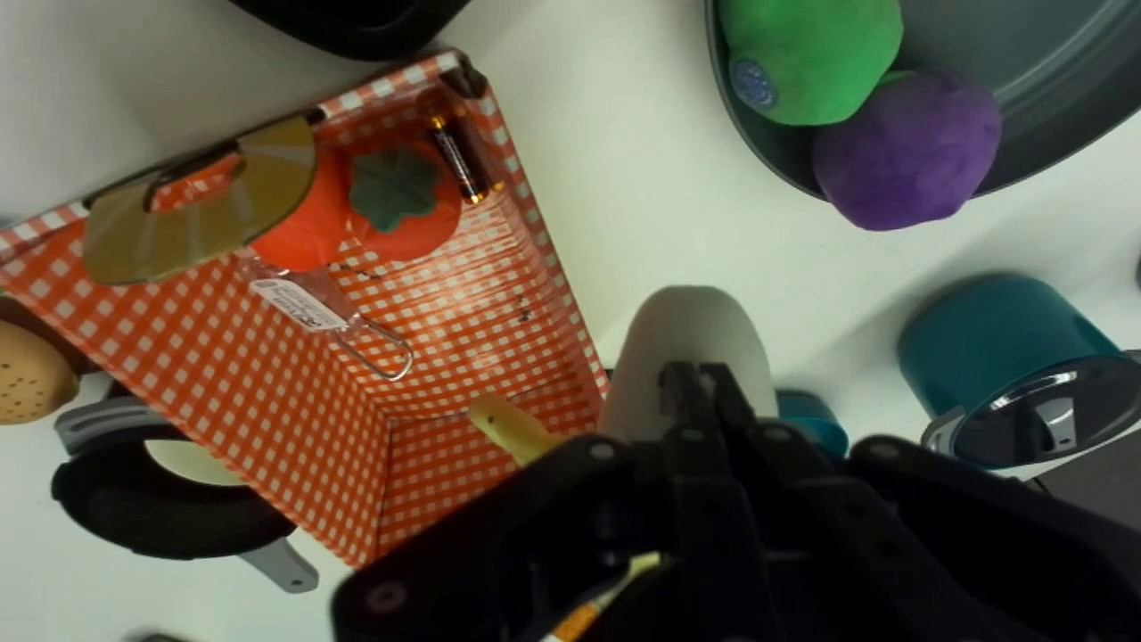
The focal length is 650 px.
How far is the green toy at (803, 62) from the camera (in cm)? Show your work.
Actual size ≈ 6.1 cm
Edges: (729, 62), (890, 62)
Size in the image = 890 − 729 = 161 px
Depth = focal length × actual size / size in the image = 650 × 6.1 / 161 = 24.6 cm
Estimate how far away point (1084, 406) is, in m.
0.38
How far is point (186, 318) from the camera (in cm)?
28.4
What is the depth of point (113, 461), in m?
0.34
